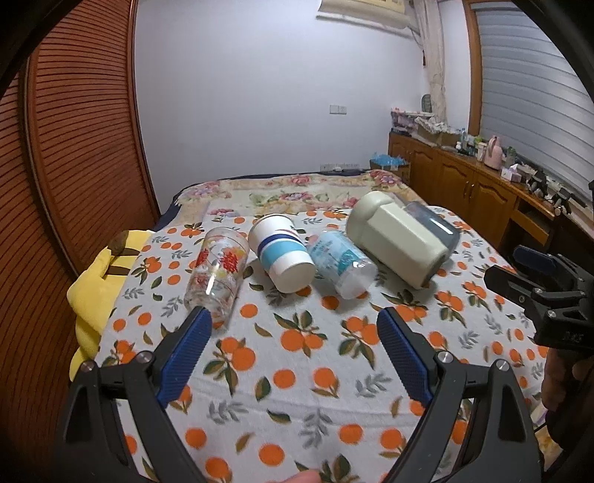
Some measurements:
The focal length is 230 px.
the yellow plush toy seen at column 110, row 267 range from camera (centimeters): 43.8
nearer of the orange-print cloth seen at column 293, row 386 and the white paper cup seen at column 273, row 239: orange-print cloth
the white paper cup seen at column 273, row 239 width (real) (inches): 2.1
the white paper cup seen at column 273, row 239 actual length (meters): 0.102
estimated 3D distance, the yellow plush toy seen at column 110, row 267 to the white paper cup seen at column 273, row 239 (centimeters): 47.9
